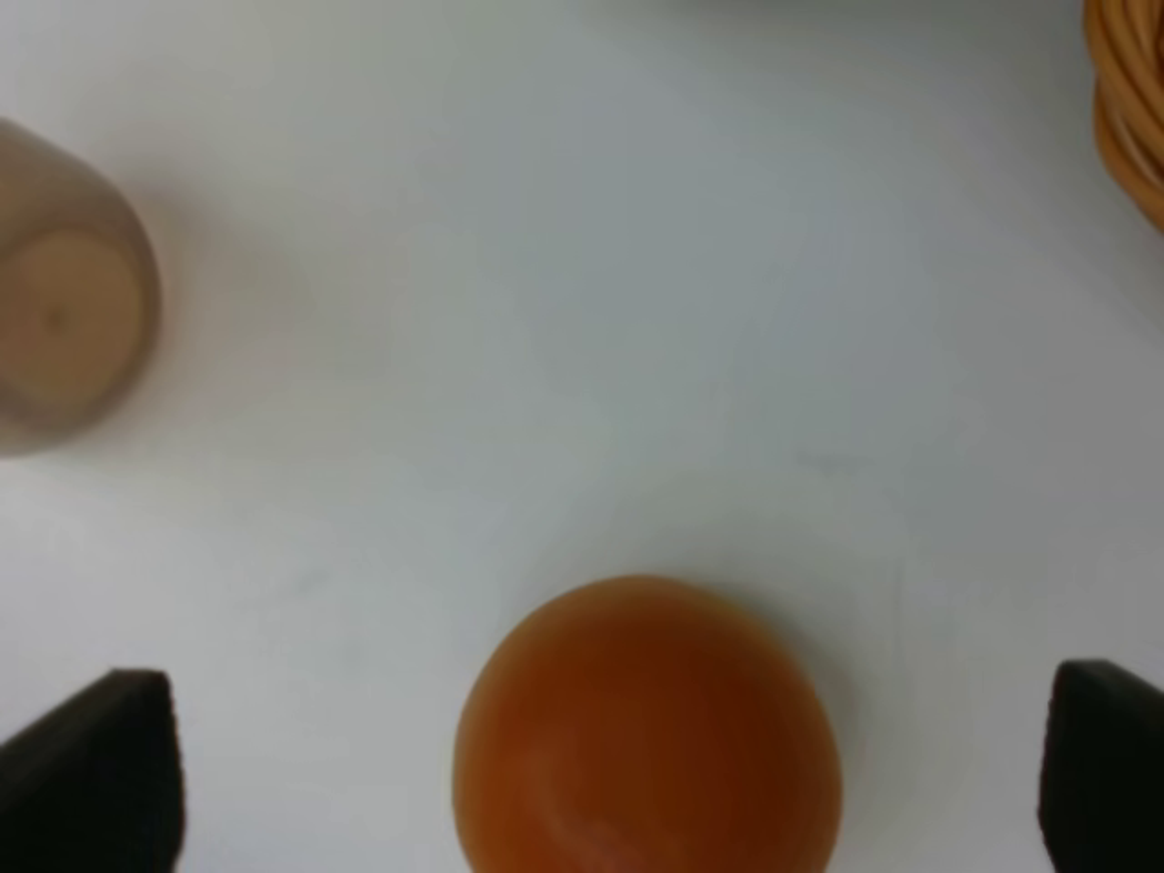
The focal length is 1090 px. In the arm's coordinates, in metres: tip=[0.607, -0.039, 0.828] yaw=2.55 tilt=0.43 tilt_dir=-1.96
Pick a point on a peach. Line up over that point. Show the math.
Peach: pixel (646, 726)
Spot straight below the gripper: (644, 639)
Gap right in the image ≈ 0.001 m
Gap up in the image ≈ -0.012 m
Image right, in the arm's axes = (cos(yaw), sin(yaw)) = (cos(2.55), sin(2.55)) = (-0.830, 0.558)
Image up, in the arm's axes = (-sin(yaw), cos(yaw)) = (-0.558, -0.830)
Move = gap right * image right + gap up * image up = 0.001 * (-0.830, 0.558) + (-0.012) * (-0.558, -0.830) = (0.006, 0.011) m
New position = tip + move = (0.607, -0.039) + (0.006, 0.011) = (0.613, -0.028) m
Distance to move = sqrt(0.006^2 + 0.011^2) = 0.013 m
Lined up already (within 0.02 m)? 0.013 < 0.02, so yes
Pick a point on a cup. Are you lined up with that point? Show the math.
Cup: pixel (64, 311)
Spot straight below the gripper: (644, 639)
Gap right in the image ≈ -0.101 m
Gap up in the image ≈ 0.056 m
Image right, in the arm's axes = (cos(yaw), sin(yaw)) = (cos(2.55), sin(2.55)) = (-0.830, 0.558)
Image up, in the arm's axes = (-sin(yaw), cos(yaw)) = (-0.558, -0.830)
Move = gap right * image right + gap up * image up = -0.101 * (-0.830, 0.558) + 0.056 * (-0.558, -0.830) = (0.053, -0.103) m
New position = tip + move = (0.607, -0.039) + (0.053, -0.103) = (0.660, -0.142) m
Distance to move = sqrt(0.053^2 + (-0.103)^2) = 0.116 m
Lined up (within 0.02 m)? 0.116 >= 0.02, so no
